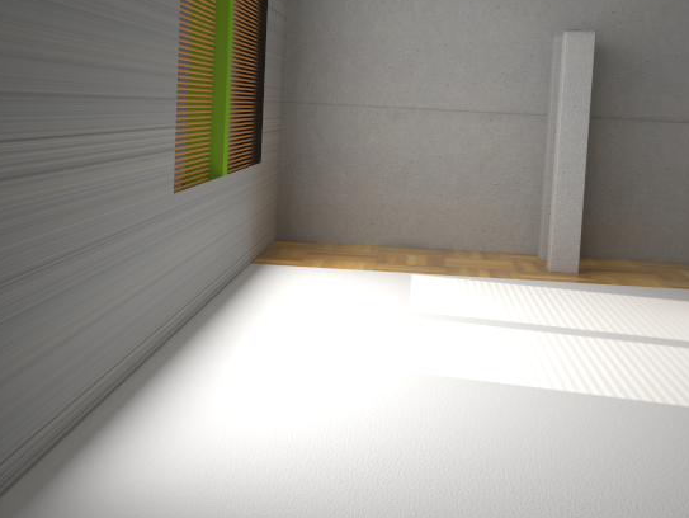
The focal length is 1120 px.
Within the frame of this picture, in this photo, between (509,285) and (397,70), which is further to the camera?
(397,70)

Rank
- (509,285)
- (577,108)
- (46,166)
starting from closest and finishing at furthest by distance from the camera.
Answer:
(46,166)
(509,285)
(577,108)

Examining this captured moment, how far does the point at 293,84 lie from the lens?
8.74 metres

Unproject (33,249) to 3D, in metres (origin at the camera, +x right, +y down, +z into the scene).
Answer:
(-0.88, -0.03, 3.19)

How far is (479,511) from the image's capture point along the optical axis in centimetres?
314

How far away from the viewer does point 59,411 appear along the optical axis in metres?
3.53

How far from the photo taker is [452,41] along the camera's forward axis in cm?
862

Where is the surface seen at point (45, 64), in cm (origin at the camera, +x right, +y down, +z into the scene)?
(-85, -55, 318)

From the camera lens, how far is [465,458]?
359cm

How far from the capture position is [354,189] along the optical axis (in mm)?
8827

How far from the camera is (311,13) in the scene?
28.4 ft

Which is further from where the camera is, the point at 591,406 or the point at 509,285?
the point at 509,285

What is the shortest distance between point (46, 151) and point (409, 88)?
5.71 meters

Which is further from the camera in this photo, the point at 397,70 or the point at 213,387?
the point at 397,70

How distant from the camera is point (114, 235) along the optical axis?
13.3 ft

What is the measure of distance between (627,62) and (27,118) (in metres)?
6.37

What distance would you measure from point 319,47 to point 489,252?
2.08 m

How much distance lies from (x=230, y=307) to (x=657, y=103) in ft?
14.0

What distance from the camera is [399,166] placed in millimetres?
8780

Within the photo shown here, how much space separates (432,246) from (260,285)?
2.46 m

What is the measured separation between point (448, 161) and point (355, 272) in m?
1.76

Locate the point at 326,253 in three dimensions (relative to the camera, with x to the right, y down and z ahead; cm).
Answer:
(-13, -4, 826)

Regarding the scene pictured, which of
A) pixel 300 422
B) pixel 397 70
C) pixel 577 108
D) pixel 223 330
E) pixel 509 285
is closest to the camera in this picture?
pixel 300 422
